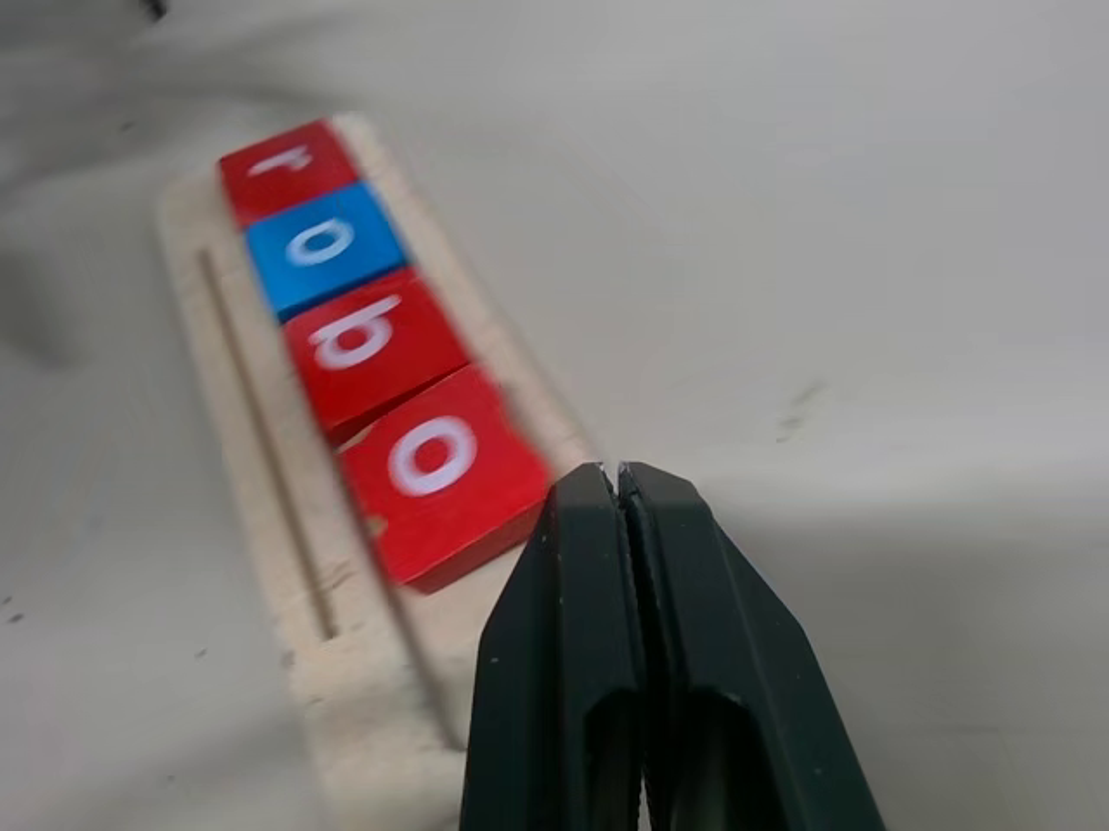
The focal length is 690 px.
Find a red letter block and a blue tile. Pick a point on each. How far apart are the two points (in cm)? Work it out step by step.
Red letter block: at (447, 485), depth: about 11.6 cm
Blue tile: at (324, 246), depth: about 15.2 cm
Gap across the image: about 5.9 cm
Depth gap = 15.2 - 11.6 = 3.6 cm
Total distance = sqrt(gap across the image^2 + depth gap^2) = sqrt(5.9^2 + 3.6^2) = 6.9 cm
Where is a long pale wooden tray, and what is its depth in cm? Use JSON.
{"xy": [378, 657], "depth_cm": 10.8}
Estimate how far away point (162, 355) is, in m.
0.152
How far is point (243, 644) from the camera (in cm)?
11.4
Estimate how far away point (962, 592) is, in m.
0.103
